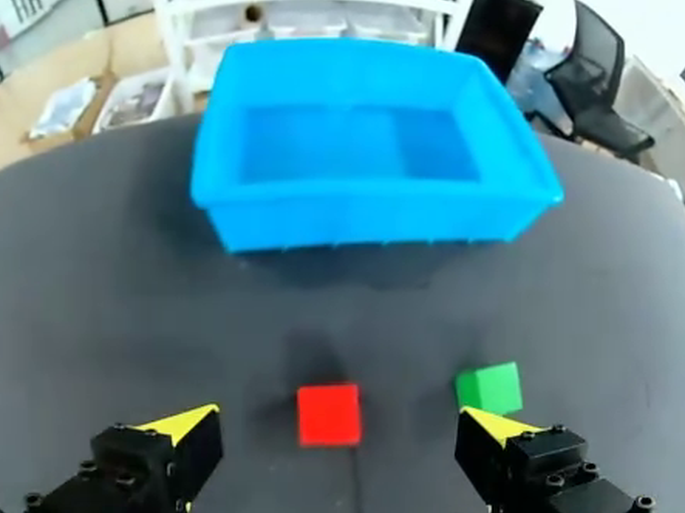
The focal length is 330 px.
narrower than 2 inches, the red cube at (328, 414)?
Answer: yes
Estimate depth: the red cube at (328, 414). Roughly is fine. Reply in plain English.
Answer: Estimated at 6 inches.
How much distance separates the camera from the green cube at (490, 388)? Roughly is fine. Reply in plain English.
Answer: Estimated at 7 inches.
